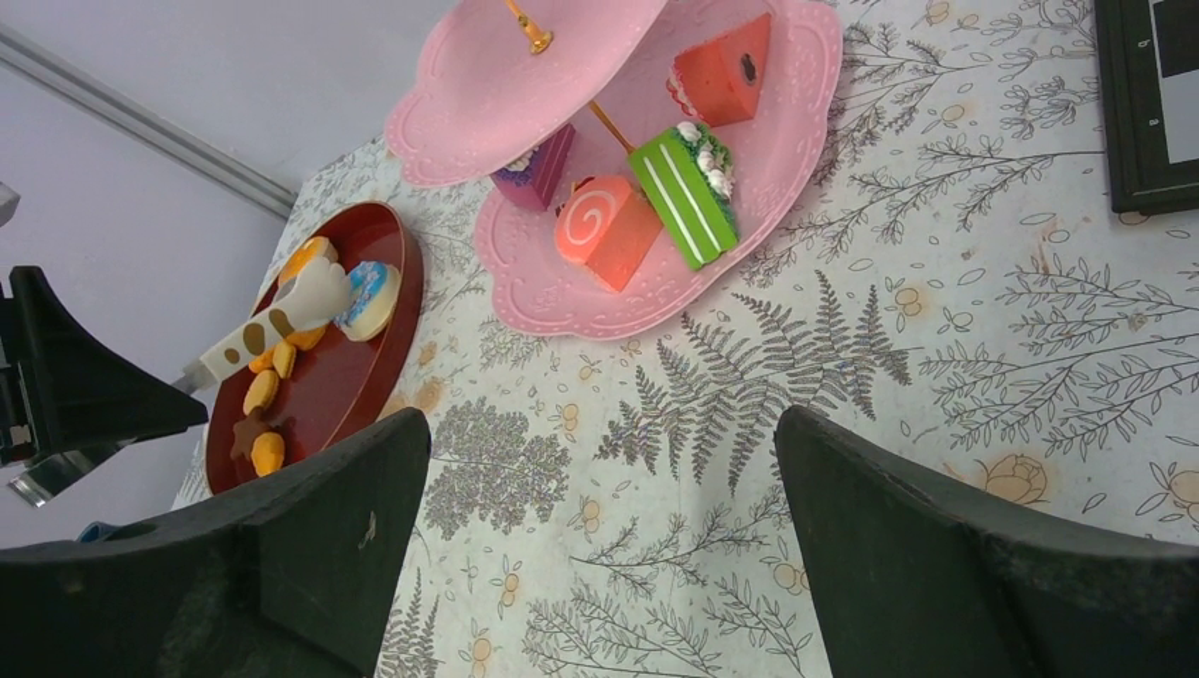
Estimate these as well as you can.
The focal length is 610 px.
To stack the orange wedge on top of the blue-frosted doughnut, which way across the picture must the orange wedge be moved, right or left?
Left.

Suppose the blue-frosted doughnut and the pink swirl roll swapped spots. In the image, which side of the pink swirl roll would the blue-frosted doughnut then be on: left or right?
Right.

